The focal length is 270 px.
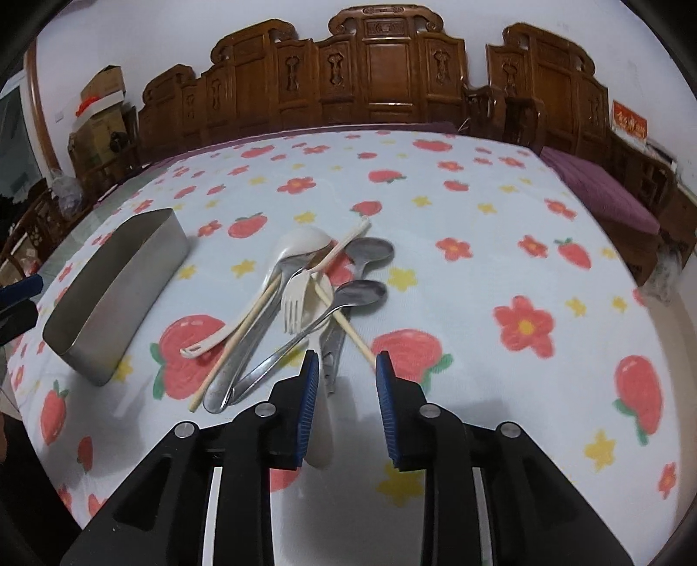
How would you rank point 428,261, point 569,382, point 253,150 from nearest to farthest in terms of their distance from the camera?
point 569,382 < point 428,261 < point 253,150

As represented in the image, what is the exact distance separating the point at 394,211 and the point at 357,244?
0.076 m

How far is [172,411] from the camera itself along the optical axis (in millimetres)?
149

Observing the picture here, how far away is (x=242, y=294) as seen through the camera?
0.726 feet

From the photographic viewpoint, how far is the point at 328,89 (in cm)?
98.3

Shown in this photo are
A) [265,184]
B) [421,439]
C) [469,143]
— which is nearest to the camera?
[421,439]

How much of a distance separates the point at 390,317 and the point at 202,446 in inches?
5.92

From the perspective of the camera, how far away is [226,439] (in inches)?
2.45

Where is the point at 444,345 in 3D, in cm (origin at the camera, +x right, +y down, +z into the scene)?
(6.5, 3.5, 16.9)

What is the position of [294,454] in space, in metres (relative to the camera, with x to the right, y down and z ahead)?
(-0.014, 0.044, 0.063)

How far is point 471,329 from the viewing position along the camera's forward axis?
0.175 metres

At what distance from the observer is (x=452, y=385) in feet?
0.491

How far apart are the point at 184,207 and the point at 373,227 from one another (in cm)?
33.4

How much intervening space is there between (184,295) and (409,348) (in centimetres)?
21.1

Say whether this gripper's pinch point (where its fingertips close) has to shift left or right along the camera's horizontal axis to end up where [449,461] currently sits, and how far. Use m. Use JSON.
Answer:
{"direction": "right", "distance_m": 0.025}

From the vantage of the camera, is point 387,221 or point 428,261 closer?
point 428,261

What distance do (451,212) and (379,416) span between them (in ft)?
0.759

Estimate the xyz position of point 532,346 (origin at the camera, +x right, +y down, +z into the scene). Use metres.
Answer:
(0.134, 0.038, 0.158)

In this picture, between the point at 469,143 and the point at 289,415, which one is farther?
the point at 469,143

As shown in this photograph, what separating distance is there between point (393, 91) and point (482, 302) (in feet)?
3.838

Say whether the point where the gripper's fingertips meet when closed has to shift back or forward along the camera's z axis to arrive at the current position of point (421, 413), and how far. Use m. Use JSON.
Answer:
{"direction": "back", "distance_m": 0.053}

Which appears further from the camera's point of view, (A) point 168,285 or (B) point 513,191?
(B) point 513,191

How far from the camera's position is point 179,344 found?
0.622 feet

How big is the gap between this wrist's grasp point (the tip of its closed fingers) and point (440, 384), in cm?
6.3

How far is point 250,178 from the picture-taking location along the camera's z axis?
1.344ft

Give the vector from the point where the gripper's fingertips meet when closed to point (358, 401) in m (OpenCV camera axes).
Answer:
(0.006, 0.027, 0.021)

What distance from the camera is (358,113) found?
3.355 feet
